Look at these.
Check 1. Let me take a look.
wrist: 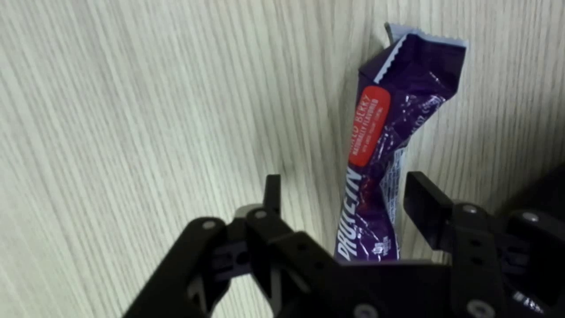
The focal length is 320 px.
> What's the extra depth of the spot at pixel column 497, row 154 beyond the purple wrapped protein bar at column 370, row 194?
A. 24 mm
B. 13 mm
A
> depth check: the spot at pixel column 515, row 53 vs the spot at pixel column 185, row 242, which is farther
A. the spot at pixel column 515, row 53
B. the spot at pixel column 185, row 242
A
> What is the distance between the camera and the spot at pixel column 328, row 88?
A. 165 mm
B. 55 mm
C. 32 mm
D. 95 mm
A
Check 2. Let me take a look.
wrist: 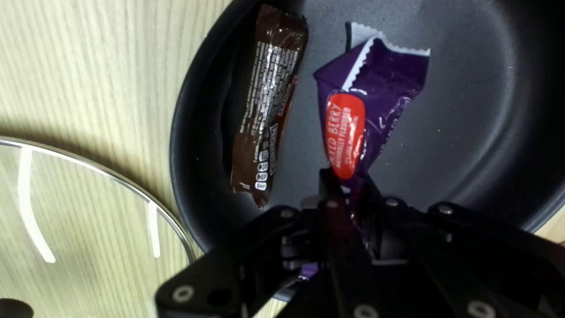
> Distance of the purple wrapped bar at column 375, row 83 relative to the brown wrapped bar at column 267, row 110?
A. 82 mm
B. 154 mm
A
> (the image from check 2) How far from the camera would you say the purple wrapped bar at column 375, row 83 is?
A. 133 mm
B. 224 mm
A
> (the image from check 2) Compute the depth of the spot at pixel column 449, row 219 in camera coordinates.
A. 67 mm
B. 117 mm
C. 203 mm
B
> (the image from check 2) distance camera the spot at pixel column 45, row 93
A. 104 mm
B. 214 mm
B
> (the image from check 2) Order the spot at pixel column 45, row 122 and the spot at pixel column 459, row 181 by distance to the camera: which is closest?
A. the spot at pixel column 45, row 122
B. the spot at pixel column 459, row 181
A
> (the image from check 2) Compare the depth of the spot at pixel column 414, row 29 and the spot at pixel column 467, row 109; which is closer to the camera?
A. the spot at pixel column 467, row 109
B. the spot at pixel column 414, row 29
B
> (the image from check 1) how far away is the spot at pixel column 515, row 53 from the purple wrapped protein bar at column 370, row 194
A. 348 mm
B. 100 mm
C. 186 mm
B
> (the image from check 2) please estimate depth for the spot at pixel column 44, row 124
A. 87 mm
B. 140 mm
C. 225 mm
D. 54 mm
C
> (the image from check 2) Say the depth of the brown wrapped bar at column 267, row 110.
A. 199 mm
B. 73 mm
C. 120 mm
A
